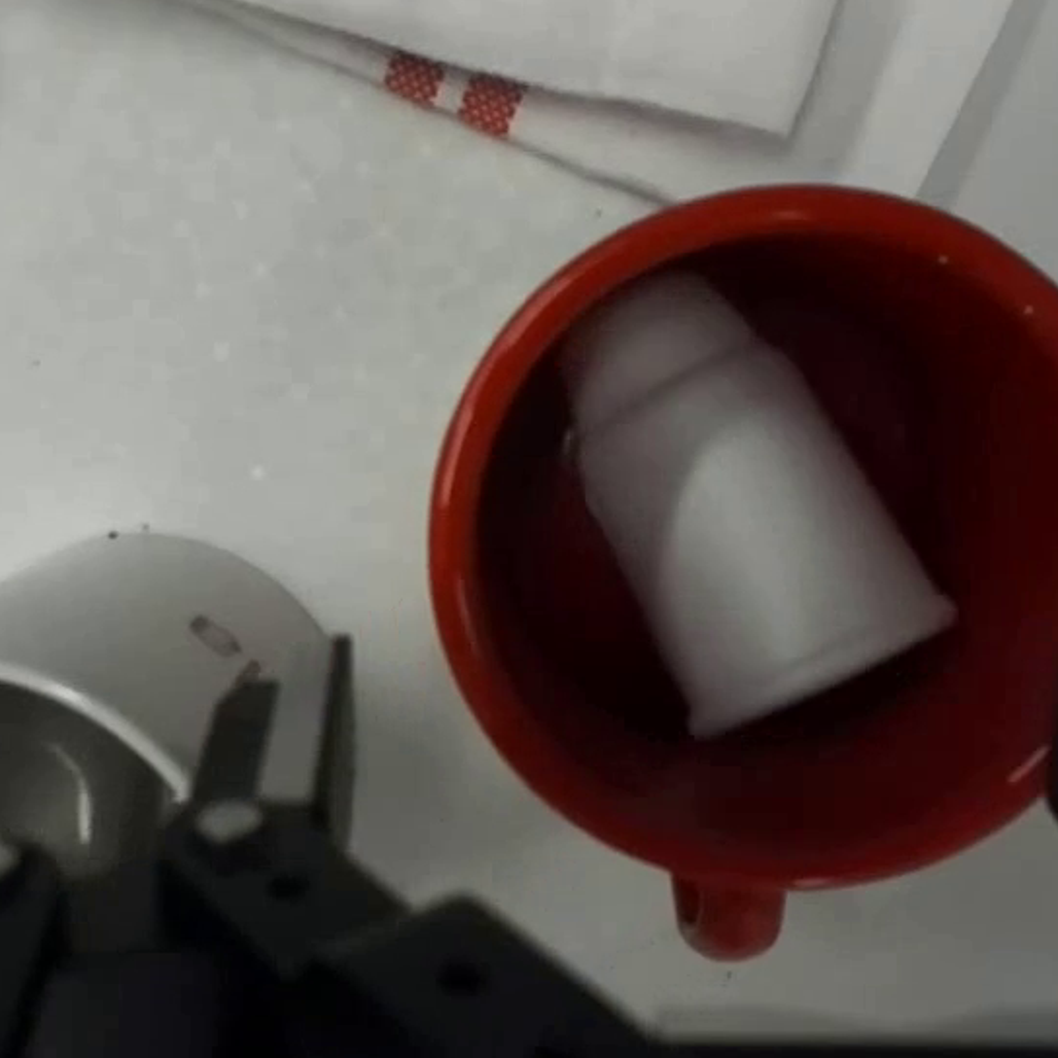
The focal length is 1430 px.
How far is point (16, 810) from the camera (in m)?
0.270
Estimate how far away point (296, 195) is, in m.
0.261
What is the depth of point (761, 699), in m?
0.209
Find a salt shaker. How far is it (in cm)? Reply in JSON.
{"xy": [751, 514], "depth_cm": 21.1}
